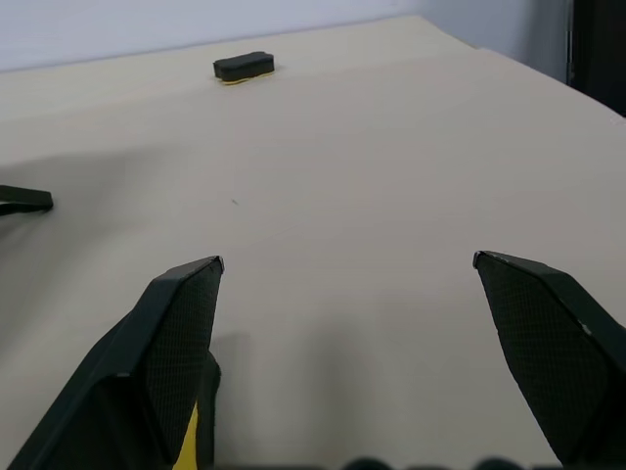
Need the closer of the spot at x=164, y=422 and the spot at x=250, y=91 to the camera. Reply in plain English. It looks like the spot at x=164, y=422 is nearer.
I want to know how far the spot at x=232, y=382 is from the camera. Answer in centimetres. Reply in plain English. It's about 16.1 centimetres away.
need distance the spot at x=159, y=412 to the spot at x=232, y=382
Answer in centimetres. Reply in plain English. Estimated: 10.2 centimetres.
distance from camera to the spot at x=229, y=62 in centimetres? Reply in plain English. About 45.3 centimetres.
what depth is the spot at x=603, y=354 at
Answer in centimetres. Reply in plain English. The spot at x=603, y=354 sits about 6.1 centimetres away.
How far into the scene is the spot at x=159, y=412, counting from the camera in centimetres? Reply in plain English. 6.4 centimetres or so.
